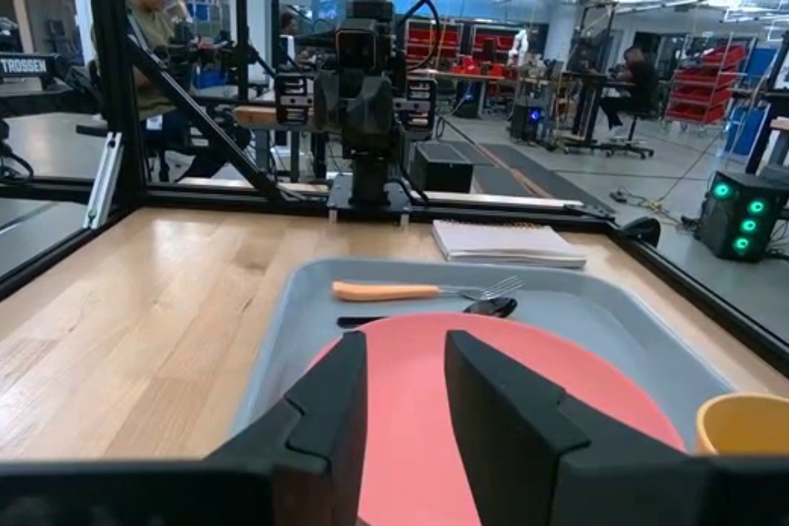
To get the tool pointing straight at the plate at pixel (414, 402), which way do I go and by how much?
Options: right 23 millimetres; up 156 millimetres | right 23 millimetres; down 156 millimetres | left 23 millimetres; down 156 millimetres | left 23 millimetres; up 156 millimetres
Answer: right 23 millimetres; down 156 millimetres
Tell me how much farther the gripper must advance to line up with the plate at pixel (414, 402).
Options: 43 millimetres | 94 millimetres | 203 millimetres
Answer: 203 millimetres
